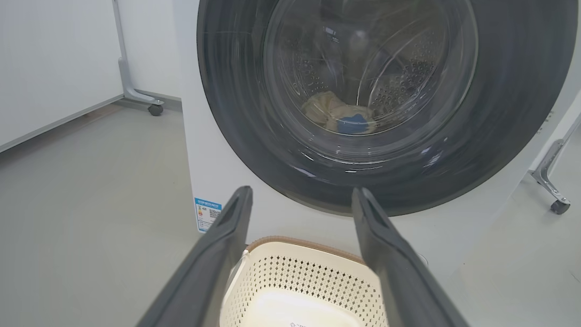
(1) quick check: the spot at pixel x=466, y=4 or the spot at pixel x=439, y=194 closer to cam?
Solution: the spot at pixel x=466, y=4
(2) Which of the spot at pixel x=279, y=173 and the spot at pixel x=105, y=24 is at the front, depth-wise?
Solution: the spot at pixel x=279, y=173
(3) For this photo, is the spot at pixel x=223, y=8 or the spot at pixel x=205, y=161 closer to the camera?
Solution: the spot at pixel x=223, y=8
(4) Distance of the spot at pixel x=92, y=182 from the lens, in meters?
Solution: 0.813 m
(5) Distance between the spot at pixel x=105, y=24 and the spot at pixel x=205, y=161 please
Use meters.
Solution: 0.943 m
